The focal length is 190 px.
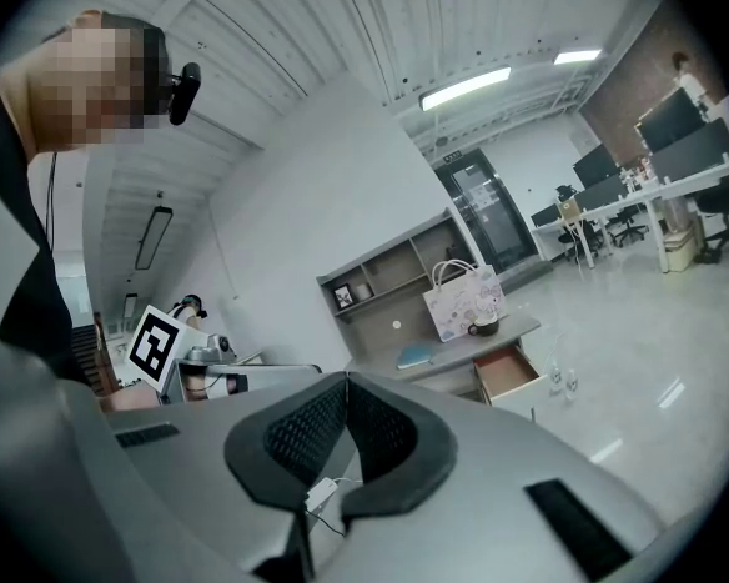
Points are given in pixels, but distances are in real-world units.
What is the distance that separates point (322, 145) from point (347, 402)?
1.599 meters

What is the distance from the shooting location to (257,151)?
135.1 cm

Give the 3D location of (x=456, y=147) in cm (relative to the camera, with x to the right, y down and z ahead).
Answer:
(161.6, -243.5, 258.2)

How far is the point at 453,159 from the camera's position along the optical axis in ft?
8.434

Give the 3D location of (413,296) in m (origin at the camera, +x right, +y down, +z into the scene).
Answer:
(0.302, 0.031, 1.139)

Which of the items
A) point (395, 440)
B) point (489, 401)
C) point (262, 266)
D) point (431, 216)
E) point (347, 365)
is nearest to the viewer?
point (395, 440)

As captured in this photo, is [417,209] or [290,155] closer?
[417,209]

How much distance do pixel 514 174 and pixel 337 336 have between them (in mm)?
4227

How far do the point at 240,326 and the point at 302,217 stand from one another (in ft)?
4.106

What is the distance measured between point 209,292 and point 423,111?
11.211 ft

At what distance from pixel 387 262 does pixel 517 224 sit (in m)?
3.421

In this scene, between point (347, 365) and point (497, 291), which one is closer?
point (497, 291)

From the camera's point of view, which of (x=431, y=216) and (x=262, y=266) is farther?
(x=262, y=266)

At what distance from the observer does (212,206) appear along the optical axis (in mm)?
1618

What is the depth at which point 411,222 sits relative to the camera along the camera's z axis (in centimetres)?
107.4

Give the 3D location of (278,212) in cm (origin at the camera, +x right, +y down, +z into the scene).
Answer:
(-68.0, -62.7, 134.5)

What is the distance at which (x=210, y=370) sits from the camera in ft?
0.431

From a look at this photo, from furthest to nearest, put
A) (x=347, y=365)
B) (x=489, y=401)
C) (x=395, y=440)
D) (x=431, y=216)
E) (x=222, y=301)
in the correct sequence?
(x=222, y=301)
(x=347, y=365)
(x=431, y=216)
(x=489, y=401)
(x=395, y=440)

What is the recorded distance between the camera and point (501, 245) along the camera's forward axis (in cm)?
308.3

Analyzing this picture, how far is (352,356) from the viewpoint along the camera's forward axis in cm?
116.3

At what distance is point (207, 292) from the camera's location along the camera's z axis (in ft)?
5.872

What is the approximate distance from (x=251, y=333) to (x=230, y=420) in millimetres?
1901

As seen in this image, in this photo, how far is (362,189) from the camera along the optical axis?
1.128 meters
